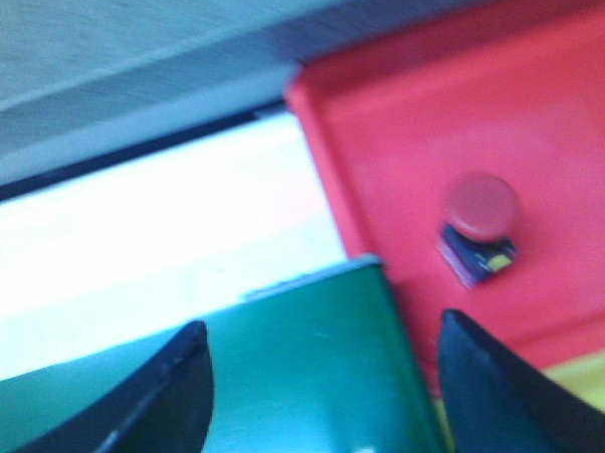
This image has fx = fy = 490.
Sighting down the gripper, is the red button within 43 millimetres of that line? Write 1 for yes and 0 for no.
0
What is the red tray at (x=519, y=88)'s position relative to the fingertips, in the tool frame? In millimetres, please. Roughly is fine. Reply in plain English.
In the tool frame, the red tray is offset from the fingertips by 150 millimetres right, 30 millimetres up and 299 millimetres forward.
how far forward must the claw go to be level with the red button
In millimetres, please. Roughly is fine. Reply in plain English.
The along-axis distance from the fingertips to the red button works out to 154 millimetres.
